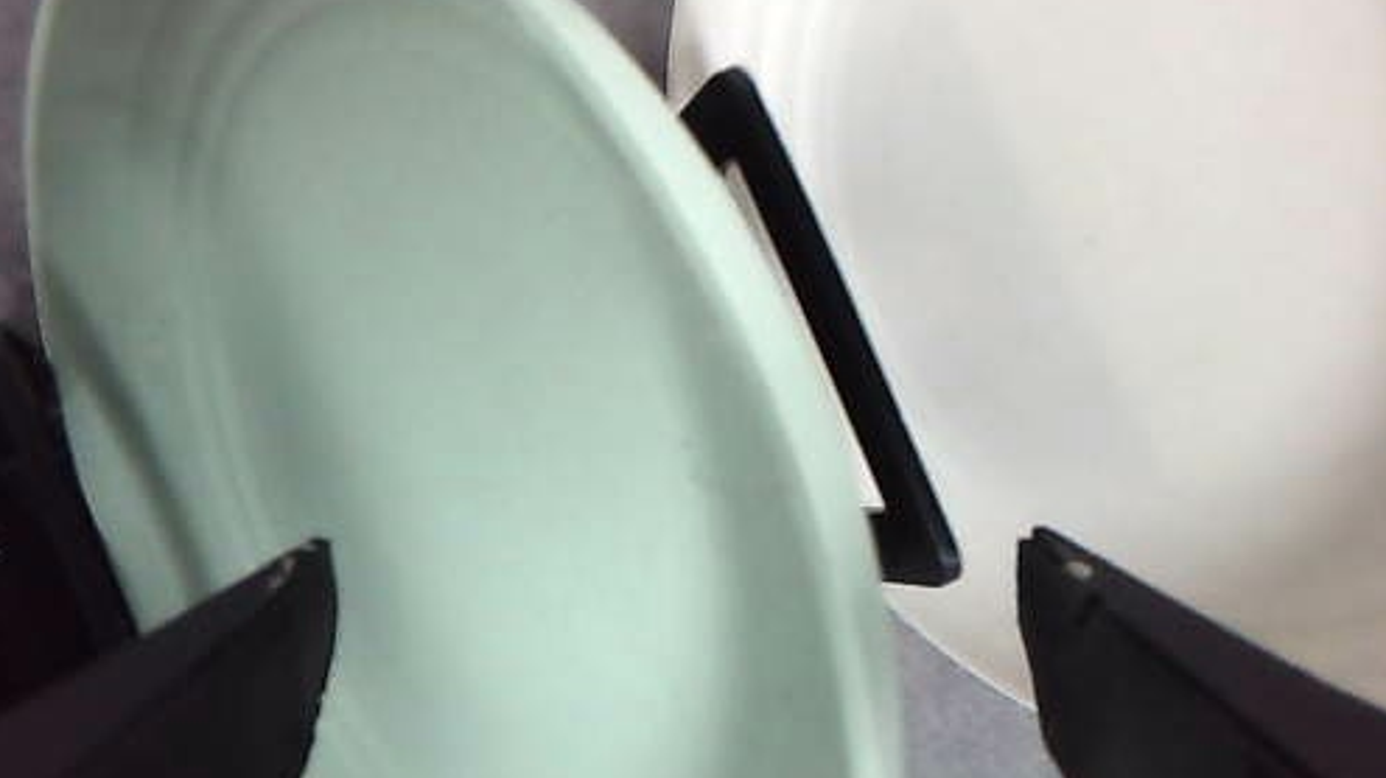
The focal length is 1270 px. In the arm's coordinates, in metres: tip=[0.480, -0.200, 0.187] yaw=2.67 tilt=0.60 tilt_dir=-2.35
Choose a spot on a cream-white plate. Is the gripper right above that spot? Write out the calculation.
Cream-white plate: at (1163, 152)
Going straight down, the gripper lands at: (613, 581)
Offset right in the picture ≈ 0.099 m
Offset up in the picture ≈ 0.074 m
Picture right, in the arm's axes = (cos(yaw), sin(yaw)) = (cos(2.67), sin(2.67)) = (-0.891, 0.454)
Picture up, in the arm's axes = (-sin(yaw), cos(yaw)) = (-0.454, -0.891)
Move = offset right · picture right + offset up · picture up = 0.099 · (-0.891, 0.454) + 0.074 · (-0.454, -0.891) = (-0.122, -0.021) m
Goal = tip + move = (0.480, -0.200) + (-0.122, -0.021) = (0.358, -0.221) m
Length of the move = √((-0.122)² + (-0.021)²) = 0.124 m
Lined up (within 0.02 m)? 0.124 ≥ 0.02, so no
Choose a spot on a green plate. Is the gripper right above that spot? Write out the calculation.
Green plate: at (438, 460)
Going straight down, the gripper lands at: (613, 581)
Offset right in the picture ≈ -0.024 m
Offset up in the picture ≈ 0.020 m
Picture right, in the arm's axes = (cos(yaw), sin(yaw)) = (cos(2.67), sin(2.67)) = (-0.891, 0.454)
Picture up, in the arm's axes = (-sin(yaw), cos(yaw)) = (-0.454, -0.891)
Move = offset right · picture right + offset up · picture up = -0.024 · (-0.891, 0.454) + 0.020 · (-0.454, -0.891) = (0.012, -0.029) m
Goal = tip + move = (0.480, -0.200) + (0.012, -0.029) = (0.492, -0.229) m
Length of the move = √(0.012² + (-0.029)²) = 0.031 m
Lined up (within 0.02 m)? 0.031 ≥ 0.02, so no
